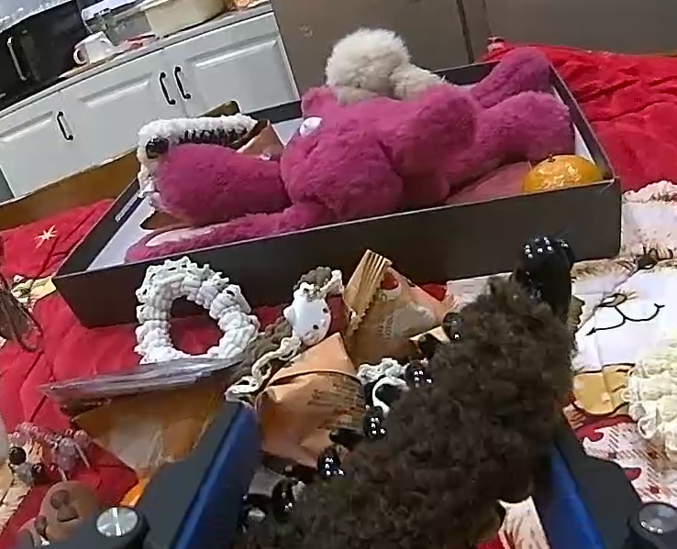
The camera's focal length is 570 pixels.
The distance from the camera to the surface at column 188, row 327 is 286 mm.
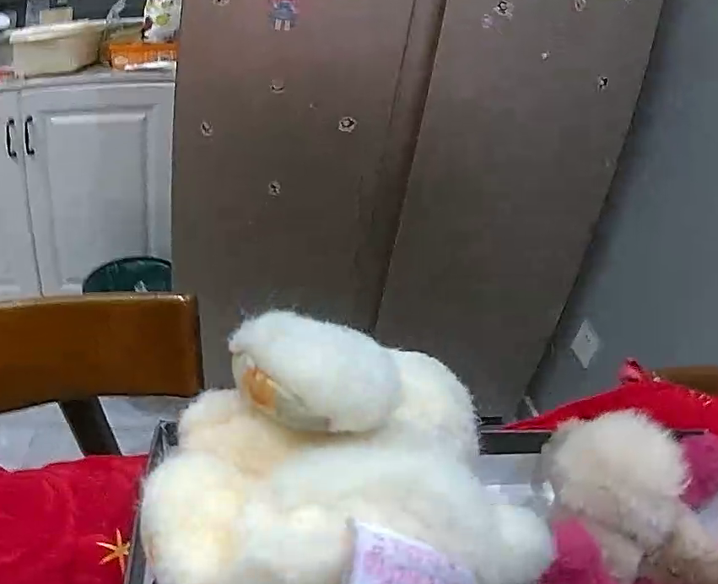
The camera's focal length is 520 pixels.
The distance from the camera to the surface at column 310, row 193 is 964 mm.
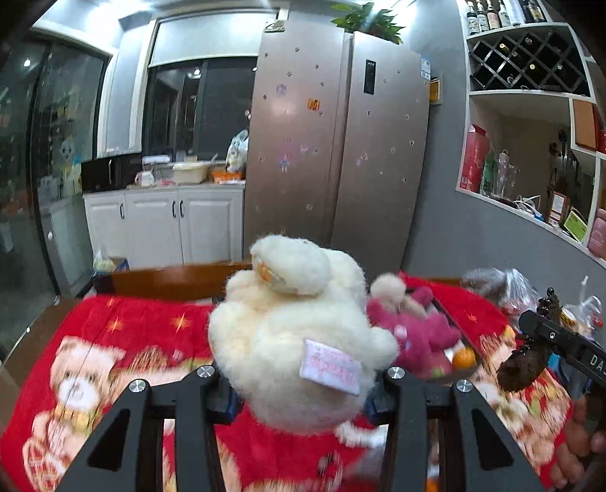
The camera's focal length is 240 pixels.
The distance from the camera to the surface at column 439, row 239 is 1076 mm.
